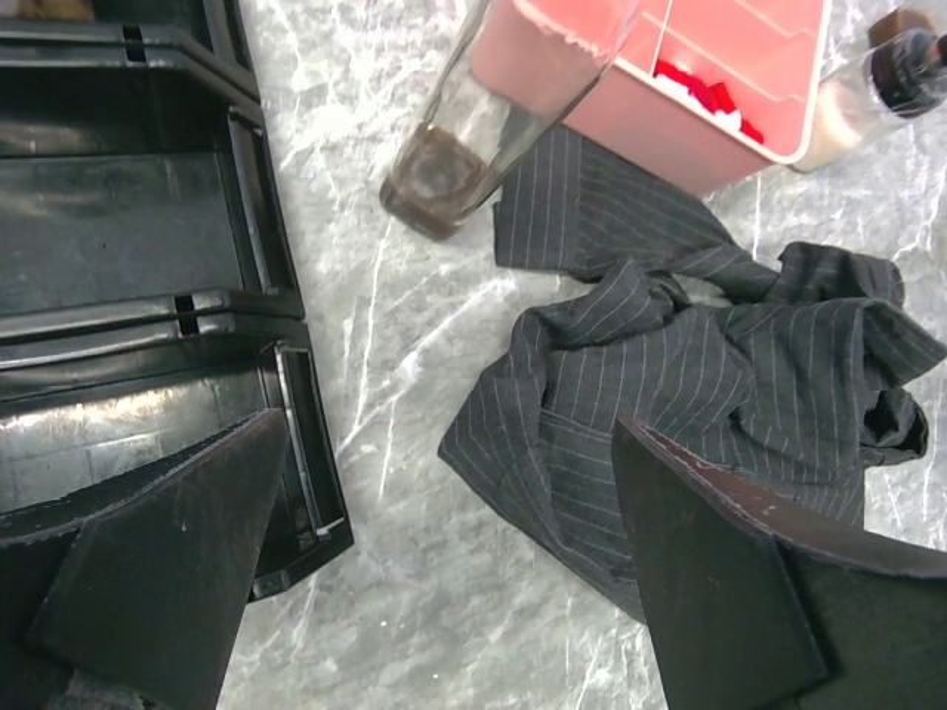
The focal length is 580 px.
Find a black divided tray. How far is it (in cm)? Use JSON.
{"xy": [104, 403], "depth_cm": 29.0}
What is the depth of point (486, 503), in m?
0.357
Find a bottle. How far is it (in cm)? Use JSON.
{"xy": [892, 85], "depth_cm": 40.9}
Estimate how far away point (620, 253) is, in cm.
39.8
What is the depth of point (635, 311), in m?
0.346
